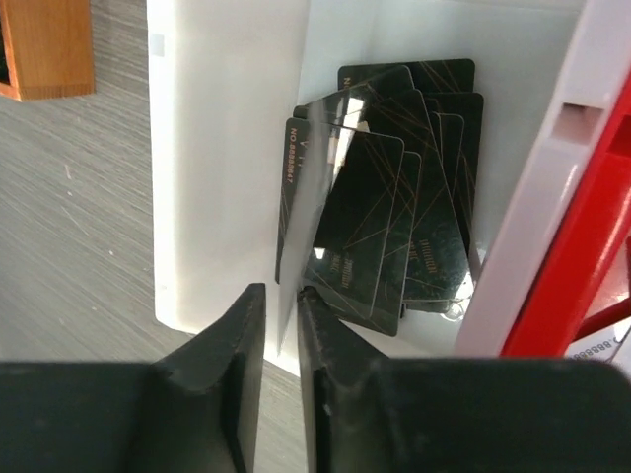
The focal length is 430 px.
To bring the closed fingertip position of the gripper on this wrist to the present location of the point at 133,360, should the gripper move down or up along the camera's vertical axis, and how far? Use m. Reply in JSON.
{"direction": "down", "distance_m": 0.084}

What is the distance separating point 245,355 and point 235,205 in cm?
10.0

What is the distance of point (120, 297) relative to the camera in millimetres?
323

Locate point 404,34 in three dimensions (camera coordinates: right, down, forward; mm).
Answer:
(33, -75, 161)

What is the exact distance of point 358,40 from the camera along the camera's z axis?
0.557 ft

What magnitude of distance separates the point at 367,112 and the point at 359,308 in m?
0.089

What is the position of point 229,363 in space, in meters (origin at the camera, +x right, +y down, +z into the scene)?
(-0.016, 0.024, 0.078)

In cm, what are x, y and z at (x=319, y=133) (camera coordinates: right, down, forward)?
(0.2, -4.4, 18.3)

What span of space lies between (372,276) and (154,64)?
123 mm

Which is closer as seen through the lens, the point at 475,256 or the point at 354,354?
the point at 354,354

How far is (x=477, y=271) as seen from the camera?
174 millimetres

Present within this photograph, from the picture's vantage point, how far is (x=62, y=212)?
32.4cm

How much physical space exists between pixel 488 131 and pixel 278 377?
0.610 feet

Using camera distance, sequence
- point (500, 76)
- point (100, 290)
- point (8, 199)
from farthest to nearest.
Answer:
point (8, 199) > point (100, 290) > point (500, 76)

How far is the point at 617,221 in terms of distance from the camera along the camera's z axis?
85 millimetres

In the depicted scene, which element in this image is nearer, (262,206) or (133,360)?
(262,206)

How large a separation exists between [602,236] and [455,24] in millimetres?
99

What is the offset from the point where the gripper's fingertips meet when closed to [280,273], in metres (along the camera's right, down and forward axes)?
(-0.005, -0.001, 0.070)

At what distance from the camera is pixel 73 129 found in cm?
28.2

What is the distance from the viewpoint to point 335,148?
18.2 centimetres

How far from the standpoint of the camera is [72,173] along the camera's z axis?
0.985ft

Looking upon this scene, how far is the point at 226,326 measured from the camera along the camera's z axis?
0.100 m

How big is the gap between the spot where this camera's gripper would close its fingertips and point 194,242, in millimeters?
40

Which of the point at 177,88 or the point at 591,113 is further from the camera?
the point at 177,88

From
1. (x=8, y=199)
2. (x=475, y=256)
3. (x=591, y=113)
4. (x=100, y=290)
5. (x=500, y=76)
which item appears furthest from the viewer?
(x=8, y=199)

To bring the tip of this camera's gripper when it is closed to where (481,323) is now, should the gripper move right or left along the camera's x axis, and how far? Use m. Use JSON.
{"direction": "right", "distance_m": 0.053}

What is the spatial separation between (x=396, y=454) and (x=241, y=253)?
0.163 m
